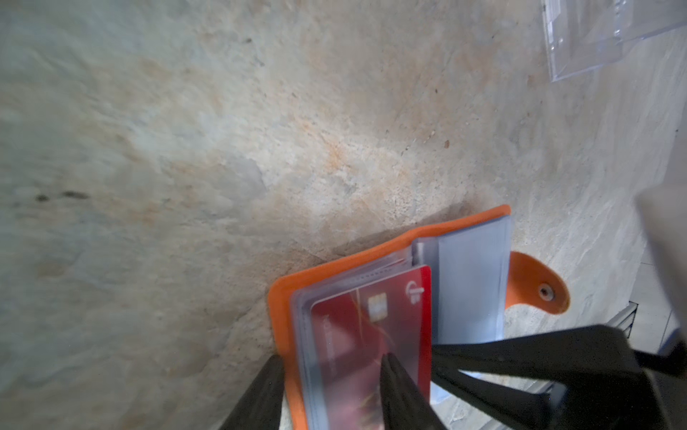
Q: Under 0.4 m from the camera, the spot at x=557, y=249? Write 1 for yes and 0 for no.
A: 1
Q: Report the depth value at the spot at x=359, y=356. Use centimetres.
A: 9.7 cm
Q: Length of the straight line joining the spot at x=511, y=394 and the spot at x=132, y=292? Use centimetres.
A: 16.6 cm
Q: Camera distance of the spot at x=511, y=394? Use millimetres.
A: 118 mm
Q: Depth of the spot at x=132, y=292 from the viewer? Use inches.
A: 2.7 in
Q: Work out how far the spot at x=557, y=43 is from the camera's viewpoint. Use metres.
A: 0.157 m
